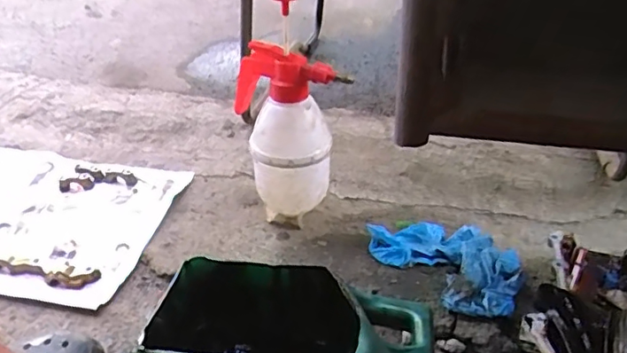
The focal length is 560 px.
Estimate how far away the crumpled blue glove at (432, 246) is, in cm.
74.0
